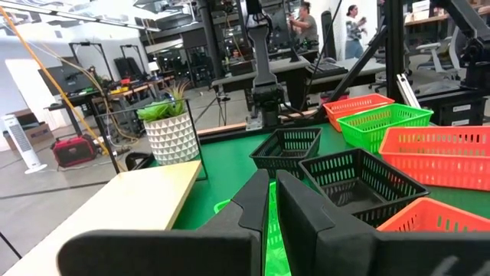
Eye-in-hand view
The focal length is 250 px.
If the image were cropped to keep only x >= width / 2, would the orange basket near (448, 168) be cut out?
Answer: no
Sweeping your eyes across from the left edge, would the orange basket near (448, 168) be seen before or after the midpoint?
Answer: after
